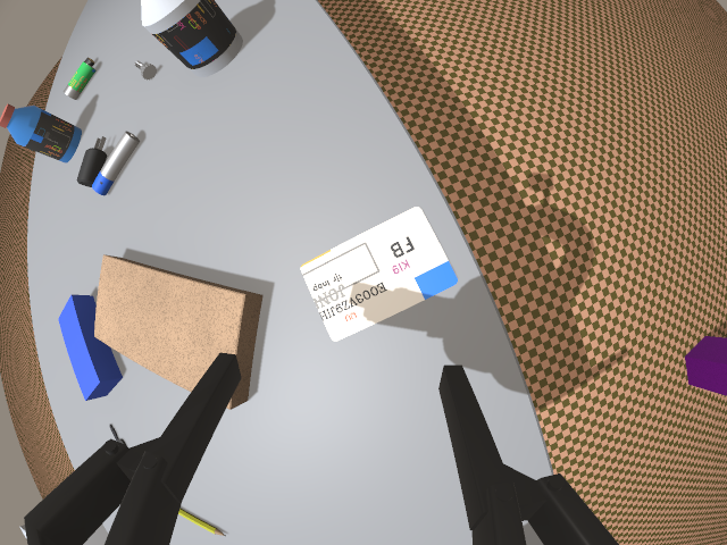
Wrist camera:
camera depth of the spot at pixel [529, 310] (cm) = 91.5
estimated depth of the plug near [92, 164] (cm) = 23.6
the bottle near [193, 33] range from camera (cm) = 18.1
